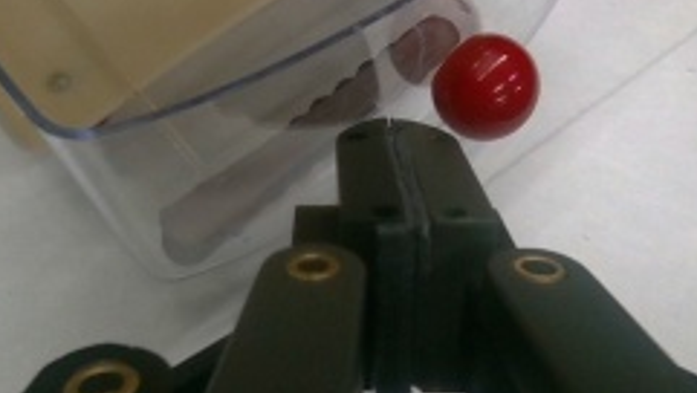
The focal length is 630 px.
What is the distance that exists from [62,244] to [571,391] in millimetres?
121

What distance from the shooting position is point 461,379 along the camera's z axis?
8.8 cm

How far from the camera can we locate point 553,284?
7.7cm

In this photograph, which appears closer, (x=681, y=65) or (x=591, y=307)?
(x=591, y=307)

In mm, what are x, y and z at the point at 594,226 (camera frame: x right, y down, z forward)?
(62, 8, 158)

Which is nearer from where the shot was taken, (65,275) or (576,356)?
(576,356)

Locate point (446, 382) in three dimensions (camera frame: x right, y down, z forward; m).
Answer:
(0.014, 0.027, 0.089)

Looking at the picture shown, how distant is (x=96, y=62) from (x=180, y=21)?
0.85 inches

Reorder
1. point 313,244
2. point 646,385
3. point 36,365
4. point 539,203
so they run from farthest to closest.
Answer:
point 539,203
point 36,365
point 313,244
point 646,385

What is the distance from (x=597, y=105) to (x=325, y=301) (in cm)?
12.7

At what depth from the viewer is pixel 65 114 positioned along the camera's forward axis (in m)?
0.137

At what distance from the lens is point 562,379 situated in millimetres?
61

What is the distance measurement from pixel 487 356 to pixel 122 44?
0.110 meters

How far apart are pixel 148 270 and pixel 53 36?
0.057 m

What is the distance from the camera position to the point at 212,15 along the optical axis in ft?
0.499

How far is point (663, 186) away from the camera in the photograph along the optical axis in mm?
165

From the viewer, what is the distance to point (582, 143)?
6.60 inches

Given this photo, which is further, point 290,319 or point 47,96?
point 47,96

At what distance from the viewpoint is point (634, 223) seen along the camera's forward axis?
15.9 centimetres

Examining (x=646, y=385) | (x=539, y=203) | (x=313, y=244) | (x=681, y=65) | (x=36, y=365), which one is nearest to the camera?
(x=646, y=385)

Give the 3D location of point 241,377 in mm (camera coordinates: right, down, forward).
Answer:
(-11, 18, 62)

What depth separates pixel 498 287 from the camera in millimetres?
77
